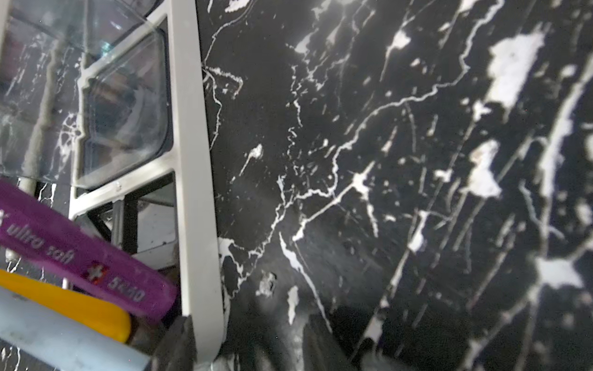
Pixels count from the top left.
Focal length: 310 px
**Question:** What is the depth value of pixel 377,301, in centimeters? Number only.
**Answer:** 9.8

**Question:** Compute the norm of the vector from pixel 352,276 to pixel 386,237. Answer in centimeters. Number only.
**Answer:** 1.5

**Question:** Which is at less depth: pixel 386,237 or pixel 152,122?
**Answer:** pixel 386,237

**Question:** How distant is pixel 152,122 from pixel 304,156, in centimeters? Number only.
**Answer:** 6.7

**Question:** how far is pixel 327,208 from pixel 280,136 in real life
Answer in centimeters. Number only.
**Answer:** 3.2

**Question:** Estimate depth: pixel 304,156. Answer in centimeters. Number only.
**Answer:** 11.5

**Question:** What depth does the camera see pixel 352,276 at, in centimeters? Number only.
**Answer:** 10.2

